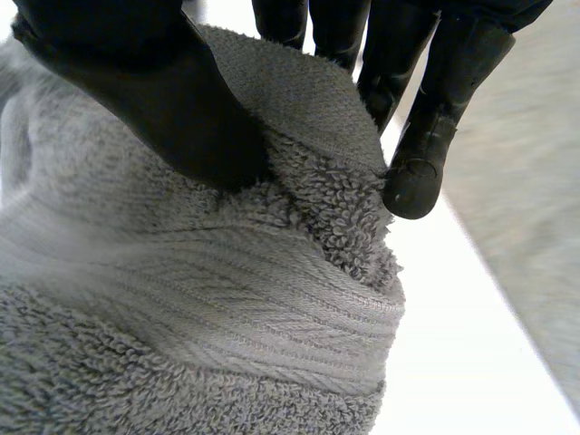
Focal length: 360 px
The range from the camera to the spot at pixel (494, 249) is 62.3 cm.
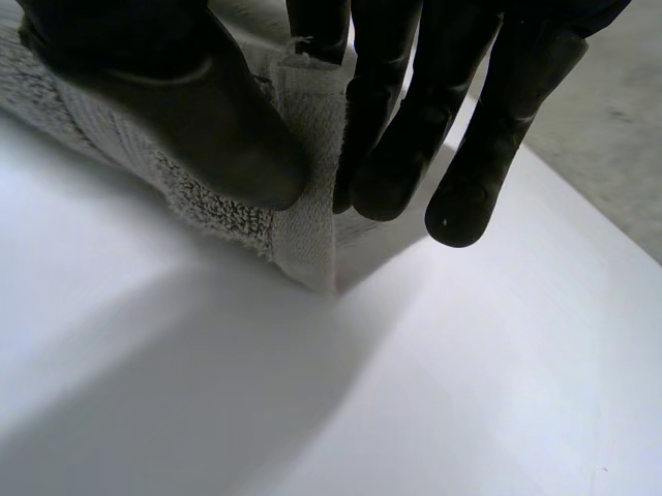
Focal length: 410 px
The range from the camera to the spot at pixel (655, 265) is 57.7 cm.
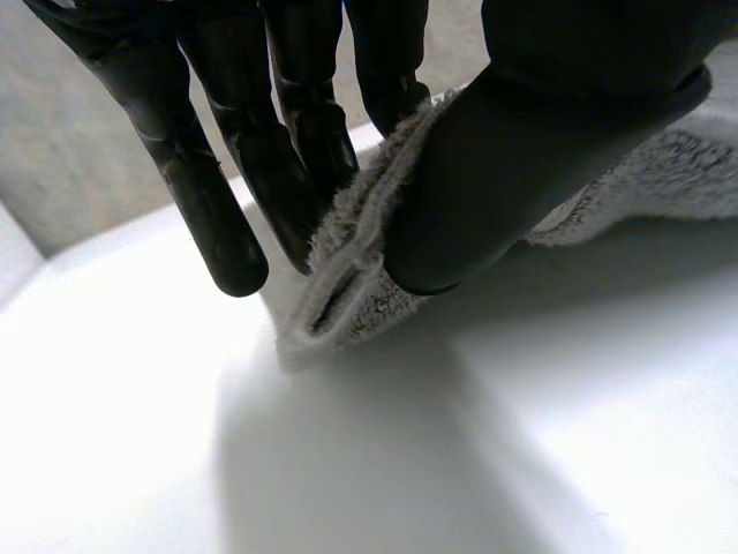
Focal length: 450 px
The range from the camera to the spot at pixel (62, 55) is 53.7 cm.
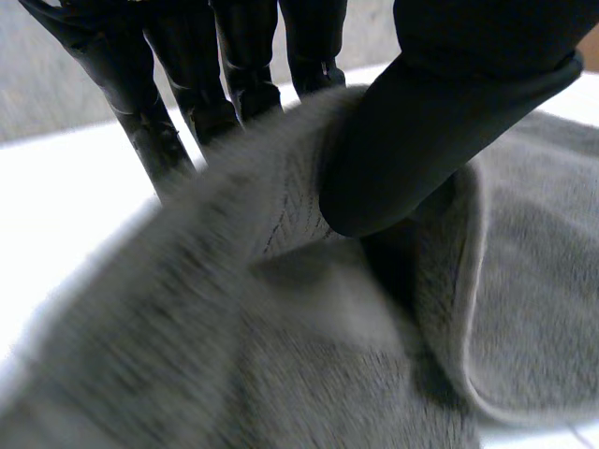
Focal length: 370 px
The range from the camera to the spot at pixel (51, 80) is 57.1 cm.
